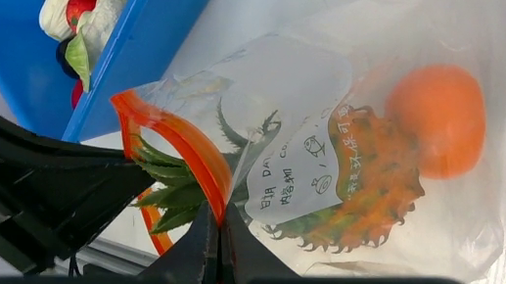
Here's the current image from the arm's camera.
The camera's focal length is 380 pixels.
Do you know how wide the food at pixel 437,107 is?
Roughly 0.060 meters.
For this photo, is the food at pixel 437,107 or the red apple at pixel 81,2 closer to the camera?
The food.
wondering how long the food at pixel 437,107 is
Roughly 0.090 meters.
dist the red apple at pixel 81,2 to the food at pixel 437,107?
Roughly 0.416 meters.
